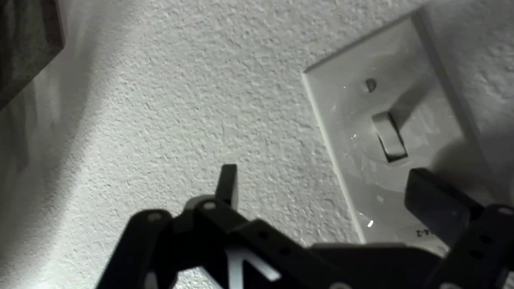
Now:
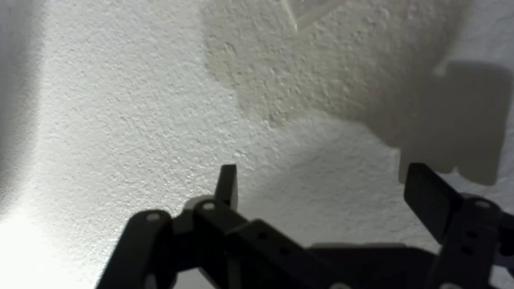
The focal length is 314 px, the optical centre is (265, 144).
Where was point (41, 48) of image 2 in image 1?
[79, 170]
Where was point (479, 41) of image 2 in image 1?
out of view
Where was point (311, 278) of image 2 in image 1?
on the gripper
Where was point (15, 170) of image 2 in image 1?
[18, 279]
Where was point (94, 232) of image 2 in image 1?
out of view
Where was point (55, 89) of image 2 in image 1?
[84, 214]
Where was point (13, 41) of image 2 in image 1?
[51, 153]
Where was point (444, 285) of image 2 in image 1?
on the gripper
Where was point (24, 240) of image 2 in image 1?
out of view
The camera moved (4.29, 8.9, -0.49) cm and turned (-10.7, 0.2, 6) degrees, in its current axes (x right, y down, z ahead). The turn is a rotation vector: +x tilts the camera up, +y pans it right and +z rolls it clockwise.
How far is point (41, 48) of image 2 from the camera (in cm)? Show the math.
Same point in image 1: (79, 170)
Lens distortion: small
Without the rotation = (79, 170) rotated by (10.7, -0.2, -6) degrees = (79, 131)
Parallax in y = 131 - 48 = 83 px
Pixels from centre = 131 - 144 = -13 px
Depth = (focal length · move down - pixels from centre · move ahead) / parallax = (314 · 8.9 - (-13) · (-0.49)) / 83 = (2794.6 - 6.37) / 83 = 2788.23 / 83 = 33.6 cm
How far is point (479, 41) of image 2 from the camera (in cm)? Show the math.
Same point in image 1: out of view, so can't triangulate
Depth by eye ≈ 14.8 cm
